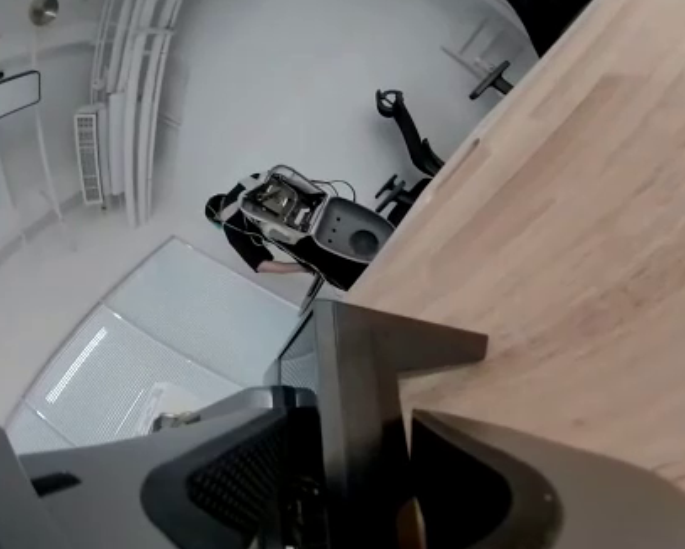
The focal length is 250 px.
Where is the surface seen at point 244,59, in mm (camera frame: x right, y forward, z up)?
(-770, 1619, 1702)

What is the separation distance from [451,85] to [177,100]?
2.343 metres

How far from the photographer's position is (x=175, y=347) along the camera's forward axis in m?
1.951

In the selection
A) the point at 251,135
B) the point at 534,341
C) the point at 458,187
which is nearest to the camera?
the point at 534,341

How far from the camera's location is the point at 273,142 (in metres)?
1.992

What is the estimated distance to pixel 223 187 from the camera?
2350 mm

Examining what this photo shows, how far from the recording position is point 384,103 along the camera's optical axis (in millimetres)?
1431

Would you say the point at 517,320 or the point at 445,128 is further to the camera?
the point at 445,128

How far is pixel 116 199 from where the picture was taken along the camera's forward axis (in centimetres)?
235.2

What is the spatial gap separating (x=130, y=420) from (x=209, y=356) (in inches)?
33.25

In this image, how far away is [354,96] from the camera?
1652 millimetres

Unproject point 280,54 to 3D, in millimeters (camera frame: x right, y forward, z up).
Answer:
(-467, 1561, 1650)

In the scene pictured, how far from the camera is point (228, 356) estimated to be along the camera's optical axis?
2.153 m

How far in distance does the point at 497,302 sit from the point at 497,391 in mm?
57

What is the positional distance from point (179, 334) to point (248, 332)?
649 mm

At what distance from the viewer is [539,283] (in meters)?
0.118

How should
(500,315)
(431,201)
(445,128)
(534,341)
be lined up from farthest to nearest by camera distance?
1. (445,128)
2. (431,201)
3. (500,315)
4. (534,341)

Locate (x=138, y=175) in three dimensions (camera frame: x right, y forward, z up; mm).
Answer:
(-1953, 2004, 966)

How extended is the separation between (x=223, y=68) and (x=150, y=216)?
5.812 ft

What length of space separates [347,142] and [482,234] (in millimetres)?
1944

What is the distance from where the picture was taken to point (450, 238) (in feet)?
0.838

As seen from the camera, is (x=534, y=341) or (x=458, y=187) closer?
(x=534, y=341)

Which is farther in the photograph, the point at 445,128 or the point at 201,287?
the point at 201,287
